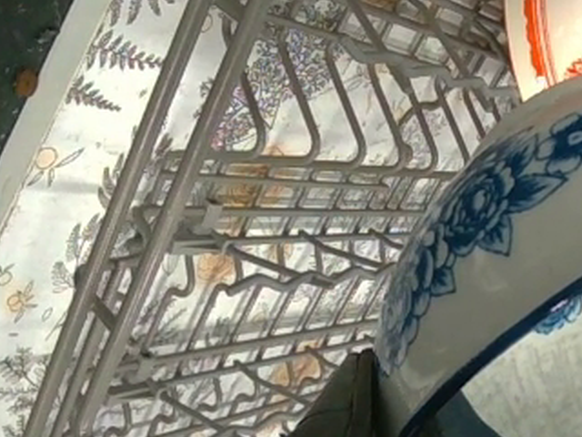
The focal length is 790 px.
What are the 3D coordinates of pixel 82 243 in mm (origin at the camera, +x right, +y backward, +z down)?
(-80, -324, 10)

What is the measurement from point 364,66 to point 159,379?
0.597 feet

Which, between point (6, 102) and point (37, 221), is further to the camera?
point (37, 221)

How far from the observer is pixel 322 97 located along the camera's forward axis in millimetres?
361

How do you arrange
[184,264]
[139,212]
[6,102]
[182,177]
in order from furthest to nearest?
[184,264] > [139,212] > [182,177] > [6,102]

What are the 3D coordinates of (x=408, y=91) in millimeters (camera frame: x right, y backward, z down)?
(58, -384, -61)

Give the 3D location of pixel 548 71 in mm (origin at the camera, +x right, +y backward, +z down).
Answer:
(111, -330, -63)

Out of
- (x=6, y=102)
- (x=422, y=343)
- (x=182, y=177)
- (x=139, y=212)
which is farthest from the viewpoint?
(x=139, y=212)

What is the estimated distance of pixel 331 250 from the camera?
414 millimetres

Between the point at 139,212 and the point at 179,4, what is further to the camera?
the point at 139,212

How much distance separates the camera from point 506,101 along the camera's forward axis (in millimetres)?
460

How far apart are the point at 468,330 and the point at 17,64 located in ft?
0.678

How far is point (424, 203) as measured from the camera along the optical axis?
1.557 ft

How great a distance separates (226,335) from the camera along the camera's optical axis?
42.1 cm

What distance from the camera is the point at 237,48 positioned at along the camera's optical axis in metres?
0.275

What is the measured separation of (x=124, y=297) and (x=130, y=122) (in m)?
0.088

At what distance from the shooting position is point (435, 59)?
1.300 feet

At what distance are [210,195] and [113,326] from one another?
73 mm

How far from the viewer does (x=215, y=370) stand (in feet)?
1.393

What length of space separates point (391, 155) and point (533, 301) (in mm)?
337

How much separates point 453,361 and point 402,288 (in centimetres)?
2.2

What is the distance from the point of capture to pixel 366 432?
98 millimetres
